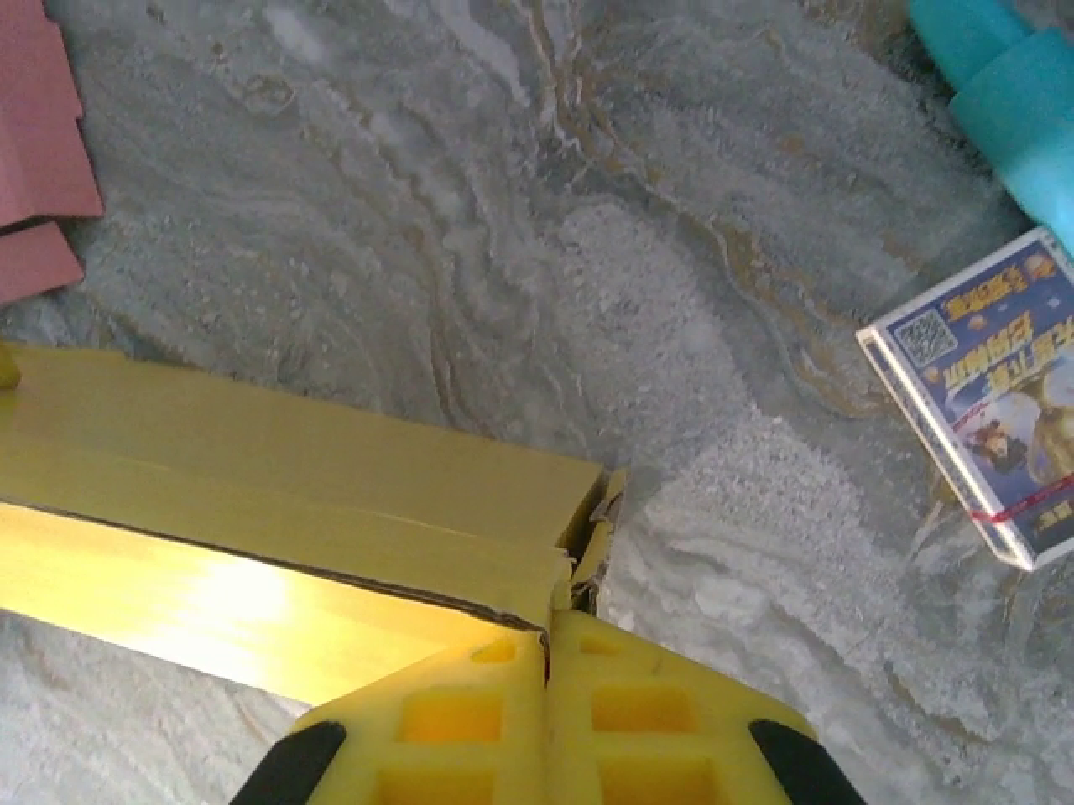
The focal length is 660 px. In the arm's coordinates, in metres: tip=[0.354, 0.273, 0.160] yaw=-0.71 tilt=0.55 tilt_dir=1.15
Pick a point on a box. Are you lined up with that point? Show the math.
Box: at (281, 544)
Spot straight below the gripper: (612, 534)
Error right in the picture ≈ -0.041 m
Error up in the picture ≈ 0.014 m
Picture right, in the arm's axes = (cos(yaw), sin(yaw)) = (cos(-0.71), sin(-0.71)) = (0.758, -0.652)
Picture up, in the arm's axes = (-sin(yaw), cos(yaw)) = (0.652, 0.758)
Move = error right × picture right + error up × picture up = -0.041 × (0.758, -0.652) + 0.014 × (0.652, 0.758) = (-0.022, 0.037) m
Target = tip + move = (0.354, 0.273) + (-0.022, 0.037) = (0.332, 0.310) m
Length of the move = √((-0.022)² + 0.037²) = 0.043 m
Lined up (within 0.02 m)? 0.043 ≥ 0.02, so no
